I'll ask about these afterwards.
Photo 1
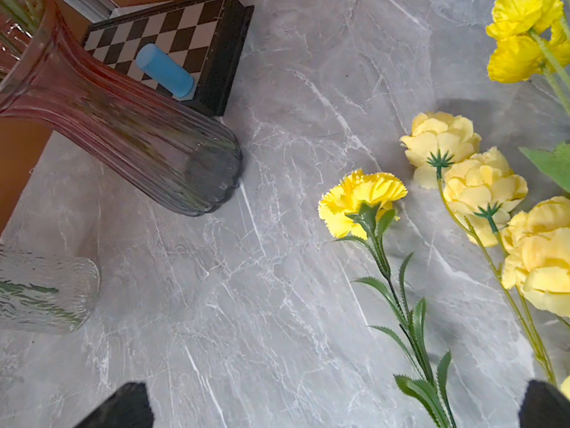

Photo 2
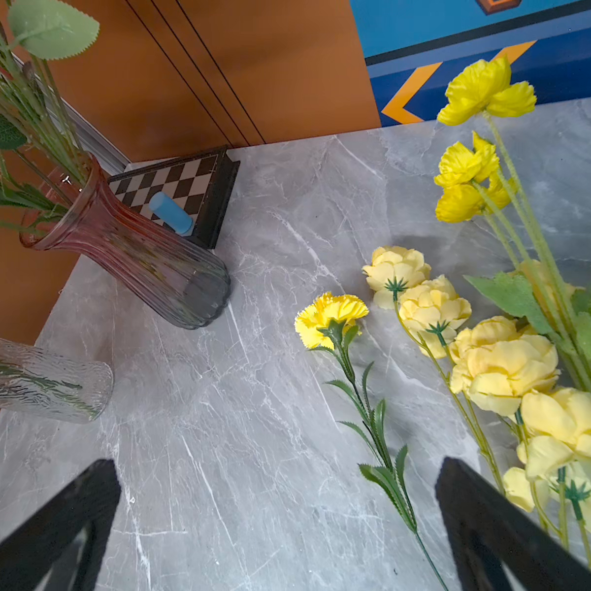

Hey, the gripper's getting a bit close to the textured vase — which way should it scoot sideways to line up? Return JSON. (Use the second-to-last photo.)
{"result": "left"}
